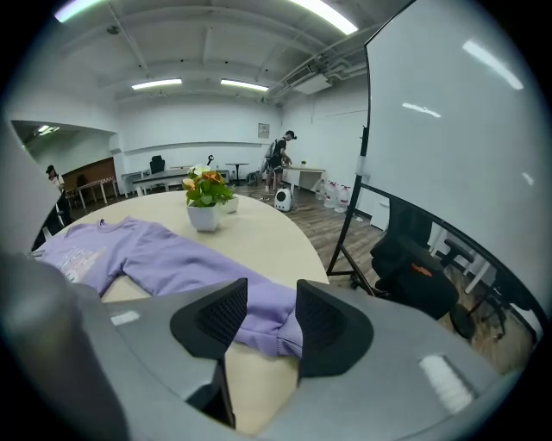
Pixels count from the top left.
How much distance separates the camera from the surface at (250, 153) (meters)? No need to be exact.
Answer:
4.51 m
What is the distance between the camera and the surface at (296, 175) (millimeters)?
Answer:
4140 mm
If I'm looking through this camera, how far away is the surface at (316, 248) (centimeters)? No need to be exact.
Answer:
143 cm
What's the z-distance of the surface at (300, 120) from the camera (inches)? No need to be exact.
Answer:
137 in
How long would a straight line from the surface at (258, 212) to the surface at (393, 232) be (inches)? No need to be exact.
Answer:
29 in
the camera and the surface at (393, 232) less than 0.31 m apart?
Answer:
No
